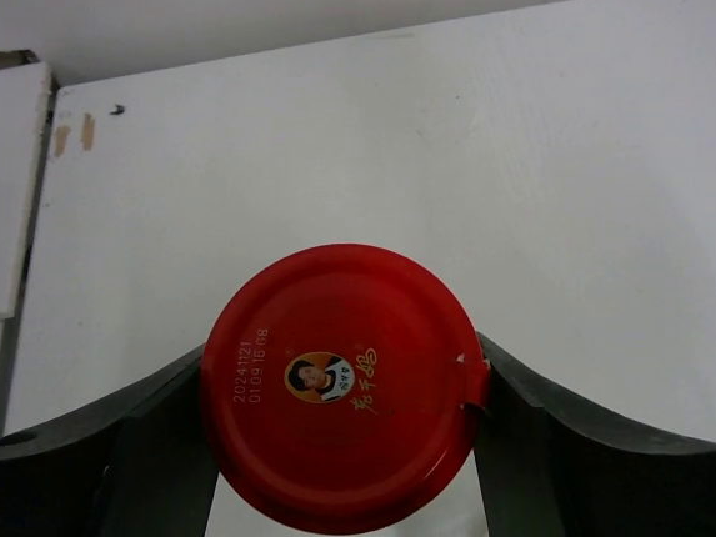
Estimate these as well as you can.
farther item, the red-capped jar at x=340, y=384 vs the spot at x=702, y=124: The spot at x=702, y=124
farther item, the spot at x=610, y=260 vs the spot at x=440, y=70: The spot at x=440, y=70
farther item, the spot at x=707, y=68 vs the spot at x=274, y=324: The spot at x=707, y=68
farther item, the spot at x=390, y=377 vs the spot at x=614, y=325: The spot at x=614, y=325
